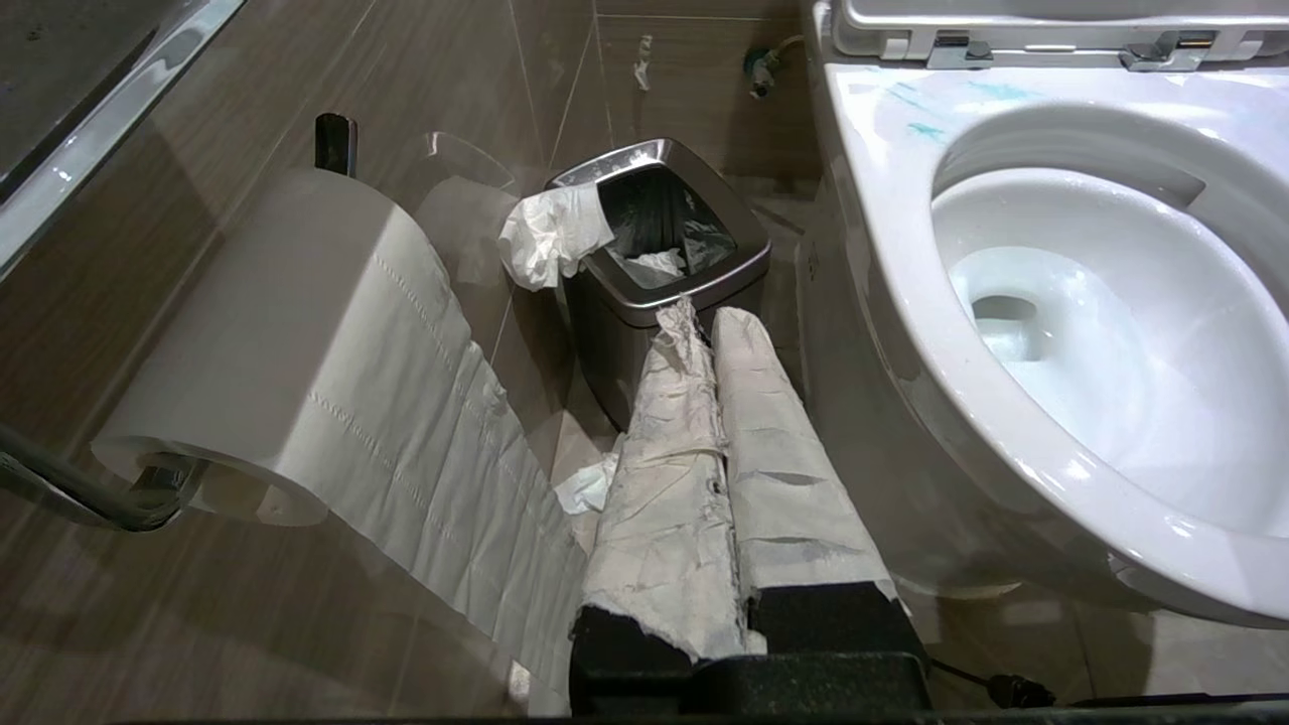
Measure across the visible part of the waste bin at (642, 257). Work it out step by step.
Actual span ≈ 21.9 cm
Edge pixels: (571, 320), (726, 184)
Span in the image = √((726 - 571)² + (320 - 184)²) = 206 px
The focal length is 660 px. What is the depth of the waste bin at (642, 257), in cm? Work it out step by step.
Distance from the camera = focal length × actual span / span in the image = 660 × 21.9 / 206 = 70.2 cm
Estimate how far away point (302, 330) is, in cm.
18.8
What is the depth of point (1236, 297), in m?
0.53
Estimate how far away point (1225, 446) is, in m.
0.48
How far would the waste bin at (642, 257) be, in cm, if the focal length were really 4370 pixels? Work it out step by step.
Distance from the camera = focal length × actual span / span in the image = 4370 × 21.9 / 206 = 464.6 cm
